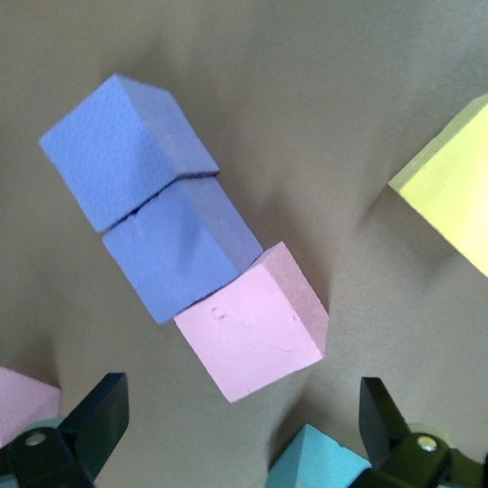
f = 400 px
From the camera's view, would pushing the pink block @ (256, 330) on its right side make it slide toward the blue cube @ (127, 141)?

yes

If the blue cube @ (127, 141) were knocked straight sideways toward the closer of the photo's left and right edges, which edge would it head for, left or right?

left

